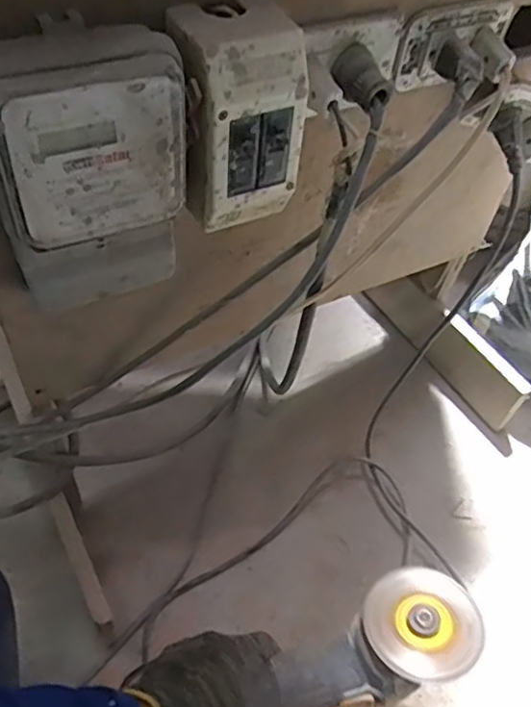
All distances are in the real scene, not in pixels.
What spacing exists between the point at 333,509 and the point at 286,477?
0.075 meters

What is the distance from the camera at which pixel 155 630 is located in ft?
2.305

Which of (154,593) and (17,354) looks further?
(154,593)

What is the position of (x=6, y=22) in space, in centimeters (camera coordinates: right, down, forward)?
(-17.2, -21.9, 39.9)

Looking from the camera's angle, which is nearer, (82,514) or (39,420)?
(39,420)

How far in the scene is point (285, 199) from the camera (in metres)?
0.453

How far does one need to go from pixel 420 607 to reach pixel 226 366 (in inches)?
18.84

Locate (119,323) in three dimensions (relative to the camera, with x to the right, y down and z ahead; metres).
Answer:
(-0.136, -0.028, 0.559)

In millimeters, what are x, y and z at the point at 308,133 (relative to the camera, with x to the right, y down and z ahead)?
(36, -187, 516)

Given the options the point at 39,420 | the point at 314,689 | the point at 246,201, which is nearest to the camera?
the point at 246,201

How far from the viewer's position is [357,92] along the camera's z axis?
458mm

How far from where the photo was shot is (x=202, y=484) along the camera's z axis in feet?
2.647

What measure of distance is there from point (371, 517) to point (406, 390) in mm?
207

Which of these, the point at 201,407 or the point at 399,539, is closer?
the point at 399,539

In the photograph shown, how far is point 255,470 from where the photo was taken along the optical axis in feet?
2.703

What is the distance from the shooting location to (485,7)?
1.642 feet

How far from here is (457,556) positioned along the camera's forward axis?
75.5 centimetres

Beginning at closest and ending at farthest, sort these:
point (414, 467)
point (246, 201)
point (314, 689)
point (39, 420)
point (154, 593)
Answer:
point (246, 201)
point (314, 689)
point (39, 420)
point (154, 593)
point (414, 467)

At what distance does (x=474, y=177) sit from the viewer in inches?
26.67

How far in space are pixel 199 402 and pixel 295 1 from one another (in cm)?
53.5

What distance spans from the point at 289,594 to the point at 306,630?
0.151 ft

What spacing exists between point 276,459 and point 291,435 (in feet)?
0.151

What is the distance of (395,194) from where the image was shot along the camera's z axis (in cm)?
62.8
